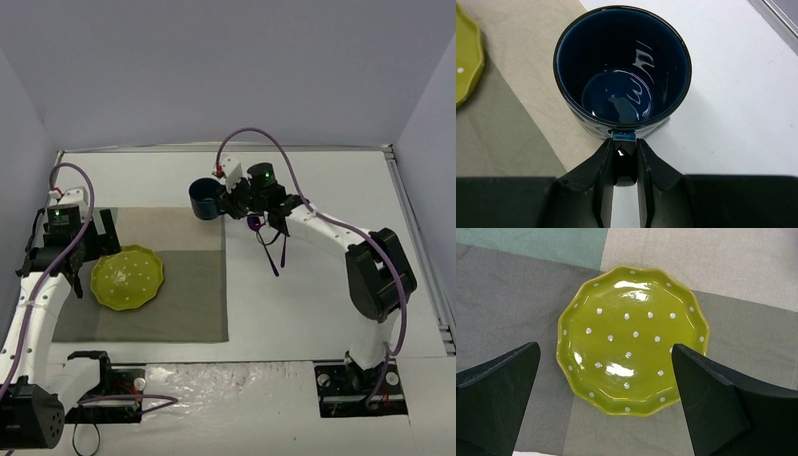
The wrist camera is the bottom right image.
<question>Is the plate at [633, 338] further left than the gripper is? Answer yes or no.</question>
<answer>No</answer>
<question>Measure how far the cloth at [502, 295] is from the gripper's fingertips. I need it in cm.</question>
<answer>Approximately 19.7 centimeters</answer>
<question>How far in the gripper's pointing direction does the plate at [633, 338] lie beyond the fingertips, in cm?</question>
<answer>Approximately 8.8 centimeters</answer>
